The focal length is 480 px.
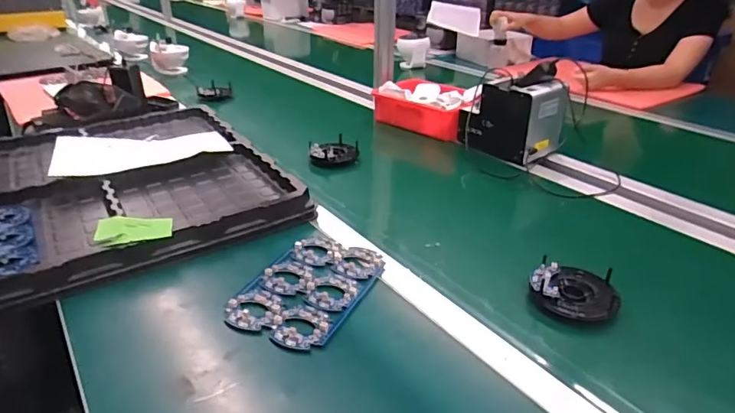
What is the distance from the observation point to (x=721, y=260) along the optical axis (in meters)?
0.796

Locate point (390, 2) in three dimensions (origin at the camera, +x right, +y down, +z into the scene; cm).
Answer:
(5.8, -52.1, 122.3)

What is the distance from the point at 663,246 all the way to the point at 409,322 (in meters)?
0.602

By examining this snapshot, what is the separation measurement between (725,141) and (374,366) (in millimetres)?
1413

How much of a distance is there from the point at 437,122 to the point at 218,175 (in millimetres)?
494

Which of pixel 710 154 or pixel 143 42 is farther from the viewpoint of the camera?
pixel 143 42

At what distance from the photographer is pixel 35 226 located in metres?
0.697

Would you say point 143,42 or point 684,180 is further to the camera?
point 143,42

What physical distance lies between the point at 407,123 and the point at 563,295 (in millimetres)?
632

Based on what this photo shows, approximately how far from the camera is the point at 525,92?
0.902 m

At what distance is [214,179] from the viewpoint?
2.830 ft

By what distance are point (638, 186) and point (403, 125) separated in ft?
1.658

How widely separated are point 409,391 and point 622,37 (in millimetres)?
1744

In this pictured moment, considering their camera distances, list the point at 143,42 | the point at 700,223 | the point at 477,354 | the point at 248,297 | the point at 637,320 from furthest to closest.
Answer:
the point at 143,42 > the point at 637,320 > the point at 700,223 > the point at 248,297 > the point at 477,354

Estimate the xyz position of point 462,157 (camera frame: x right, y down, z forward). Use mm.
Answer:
(204, -105, 1033)

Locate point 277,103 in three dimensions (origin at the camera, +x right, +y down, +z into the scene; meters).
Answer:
(-0.262, -0.300, 1.396)

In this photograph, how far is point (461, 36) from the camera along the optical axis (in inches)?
74.15

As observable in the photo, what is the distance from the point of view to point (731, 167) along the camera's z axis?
1.395m

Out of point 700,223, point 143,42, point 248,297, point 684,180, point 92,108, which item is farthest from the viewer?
point 143,42

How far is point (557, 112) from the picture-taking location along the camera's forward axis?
0.950m

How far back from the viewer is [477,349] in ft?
1.714

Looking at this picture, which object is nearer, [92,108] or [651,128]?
[92,108]

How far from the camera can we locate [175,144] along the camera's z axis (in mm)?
996
